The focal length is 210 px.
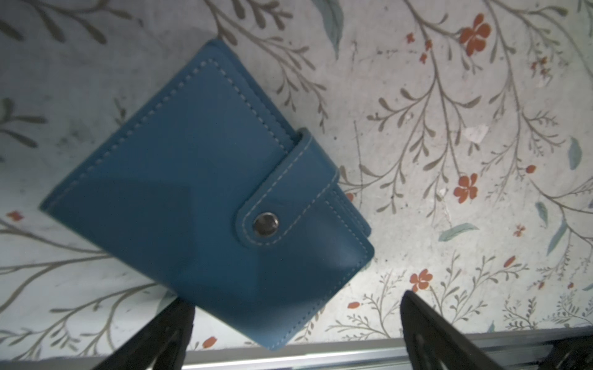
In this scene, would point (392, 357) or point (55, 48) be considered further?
point (392, 357)

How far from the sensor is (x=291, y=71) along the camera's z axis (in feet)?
0.269

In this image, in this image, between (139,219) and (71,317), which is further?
(71,317)

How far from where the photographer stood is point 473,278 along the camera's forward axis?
0.154 meters

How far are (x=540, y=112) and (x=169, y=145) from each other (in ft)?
0.615

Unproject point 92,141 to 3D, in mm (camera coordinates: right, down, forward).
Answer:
(-74, -15, 75)

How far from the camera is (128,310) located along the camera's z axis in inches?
3.91

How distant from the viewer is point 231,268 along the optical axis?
0.272 feet

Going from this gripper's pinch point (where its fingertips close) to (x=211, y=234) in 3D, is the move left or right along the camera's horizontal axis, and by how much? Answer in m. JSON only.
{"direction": "left", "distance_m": 0.031}

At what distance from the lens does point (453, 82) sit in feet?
0.325

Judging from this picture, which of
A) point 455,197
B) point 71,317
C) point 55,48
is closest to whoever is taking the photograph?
point 55,48

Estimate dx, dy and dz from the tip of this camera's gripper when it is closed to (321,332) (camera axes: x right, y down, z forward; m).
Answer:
(0.017, 0.039, 0.041)

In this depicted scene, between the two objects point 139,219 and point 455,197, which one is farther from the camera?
point 455,197

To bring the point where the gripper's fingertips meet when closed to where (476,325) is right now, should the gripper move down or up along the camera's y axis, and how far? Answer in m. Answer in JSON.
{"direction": "down", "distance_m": 0.062}

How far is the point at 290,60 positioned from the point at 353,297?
0.128 m

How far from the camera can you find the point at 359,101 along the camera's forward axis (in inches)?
3.62

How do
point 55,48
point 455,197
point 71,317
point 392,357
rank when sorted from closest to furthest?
1. point 55,48
2. point 71,317
3. point 455,197
4. point 392,357

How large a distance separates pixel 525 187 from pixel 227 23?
19.1 cm

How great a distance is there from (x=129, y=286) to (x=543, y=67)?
229 mm

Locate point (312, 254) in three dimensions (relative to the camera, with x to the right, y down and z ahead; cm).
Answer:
(0.7, 2.8, 9.0)

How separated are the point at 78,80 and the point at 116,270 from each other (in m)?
0.072

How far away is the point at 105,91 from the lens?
71 mm

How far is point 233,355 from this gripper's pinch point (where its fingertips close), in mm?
66

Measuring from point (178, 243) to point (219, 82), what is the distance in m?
0.055

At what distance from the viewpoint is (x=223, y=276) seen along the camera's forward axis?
0.083 meters

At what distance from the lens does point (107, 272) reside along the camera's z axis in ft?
0.299

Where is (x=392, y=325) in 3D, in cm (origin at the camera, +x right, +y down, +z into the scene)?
(6.9, 9.5, 15.0)
